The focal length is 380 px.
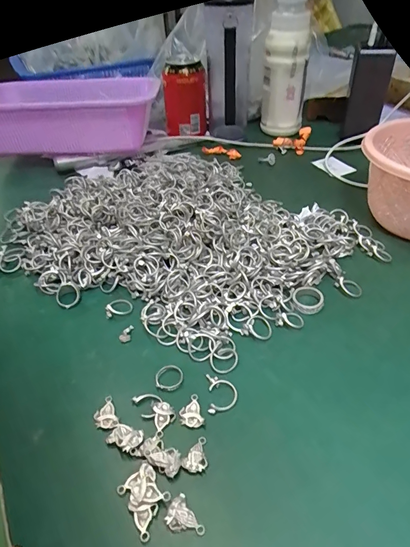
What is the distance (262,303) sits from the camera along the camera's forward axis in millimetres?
333

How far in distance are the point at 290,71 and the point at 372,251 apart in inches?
12.84

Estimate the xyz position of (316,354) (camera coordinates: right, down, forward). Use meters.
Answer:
(0.087, 0.063, 0.298)

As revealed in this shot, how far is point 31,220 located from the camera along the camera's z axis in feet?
1.39

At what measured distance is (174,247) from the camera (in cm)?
36.8

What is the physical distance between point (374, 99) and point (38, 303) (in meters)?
0.52

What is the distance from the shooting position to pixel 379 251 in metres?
0.39

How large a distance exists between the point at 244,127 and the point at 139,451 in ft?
1.75

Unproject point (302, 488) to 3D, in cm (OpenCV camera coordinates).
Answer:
(5.8, 12.8, 22.6)

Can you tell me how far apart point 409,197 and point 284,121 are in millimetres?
302

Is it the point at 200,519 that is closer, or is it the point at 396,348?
the point at 200,519

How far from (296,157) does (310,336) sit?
35.3 cm

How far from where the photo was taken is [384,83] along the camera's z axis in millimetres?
533

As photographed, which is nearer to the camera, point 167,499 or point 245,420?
point 167,499

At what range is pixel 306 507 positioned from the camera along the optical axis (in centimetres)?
21.8

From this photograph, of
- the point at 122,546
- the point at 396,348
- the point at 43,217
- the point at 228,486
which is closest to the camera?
the point at 122,546

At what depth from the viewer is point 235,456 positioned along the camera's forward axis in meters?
0.24

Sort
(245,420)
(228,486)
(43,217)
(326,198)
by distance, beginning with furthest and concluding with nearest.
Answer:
(326,198) > (43,217) > (245,420) > (228,486)

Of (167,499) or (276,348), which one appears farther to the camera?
(276,348)

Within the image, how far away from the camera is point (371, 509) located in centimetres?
21.6

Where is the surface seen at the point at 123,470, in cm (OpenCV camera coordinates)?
(-5.1, 12.3, 23.8)

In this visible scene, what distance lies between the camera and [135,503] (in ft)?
0.71

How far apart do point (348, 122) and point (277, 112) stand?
108 mm
